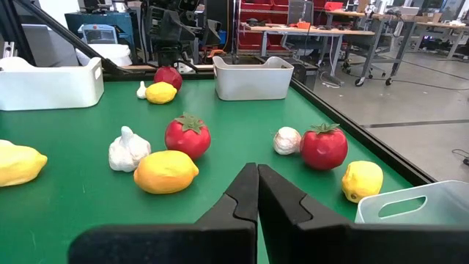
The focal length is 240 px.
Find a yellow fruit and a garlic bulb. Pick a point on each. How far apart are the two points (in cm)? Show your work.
Yellow fruit: at (166, 171), depth ≈ 28.8 cm
Garlic bulb: at (287, 138), depth ≈ 37.9 cm
Difference in the image plane ≈ 17.1 cm
Depth difference = 37.9 - 28.8 = 9.1 cm
Straight-line distance = sqrt(difference in the image plane^2 + depth difference^2) = sqrt(17.1^2 + 9.1^2) = 19.4 cm
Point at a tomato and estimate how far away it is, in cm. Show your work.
Position in the image: (323, 144)
Edges: (300, 147), (347, 147)
Size in pixels = 347 - 300 = 47 px
Actual size ≈ 6.6 cm
Distance from the camera = focal length * actual size / size in pixels = 240 * 6.6 / 47 = 33.7 cm
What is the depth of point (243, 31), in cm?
367.4
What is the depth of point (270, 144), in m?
0.428
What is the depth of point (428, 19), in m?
3.900
